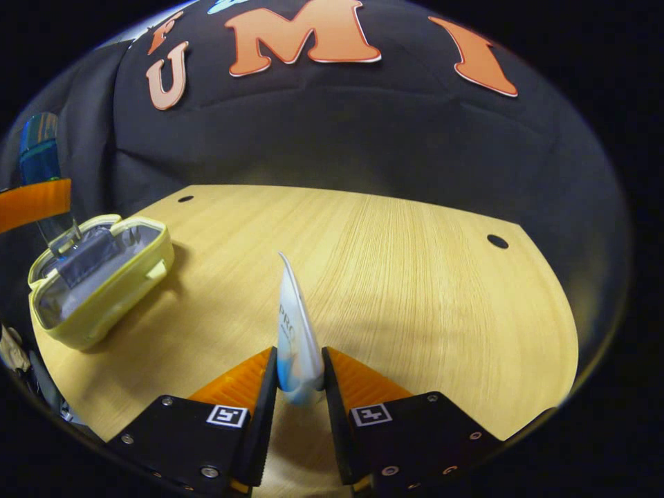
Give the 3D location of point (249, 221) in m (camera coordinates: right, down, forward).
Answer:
(-0.169, -0.065, 0.434)

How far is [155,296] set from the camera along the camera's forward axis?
0.247 metres

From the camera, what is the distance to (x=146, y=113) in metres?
0.441

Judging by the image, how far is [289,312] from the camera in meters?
0.121

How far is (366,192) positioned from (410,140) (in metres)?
0.192

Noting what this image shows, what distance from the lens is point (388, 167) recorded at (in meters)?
0.476

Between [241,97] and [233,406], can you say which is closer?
[233,406]

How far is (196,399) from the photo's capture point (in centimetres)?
6.2

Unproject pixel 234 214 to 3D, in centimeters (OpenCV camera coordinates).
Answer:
(-22.0, -9.2, 46.6)

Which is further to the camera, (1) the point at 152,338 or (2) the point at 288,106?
(2) the point at 288,106

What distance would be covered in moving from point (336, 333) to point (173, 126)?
0.816 metres

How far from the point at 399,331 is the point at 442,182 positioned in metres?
0.406

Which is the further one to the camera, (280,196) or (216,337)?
(280,196)

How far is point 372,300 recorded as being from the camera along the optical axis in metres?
0.264

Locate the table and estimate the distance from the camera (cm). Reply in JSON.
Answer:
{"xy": [404, 290], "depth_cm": 27.8}

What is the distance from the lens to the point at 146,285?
0.225 meters

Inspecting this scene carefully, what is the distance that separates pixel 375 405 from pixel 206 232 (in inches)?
17.53

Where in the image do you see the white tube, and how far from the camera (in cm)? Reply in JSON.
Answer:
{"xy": [297, 332], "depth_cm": 11.2}

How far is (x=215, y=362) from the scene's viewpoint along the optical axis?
18.0 cm
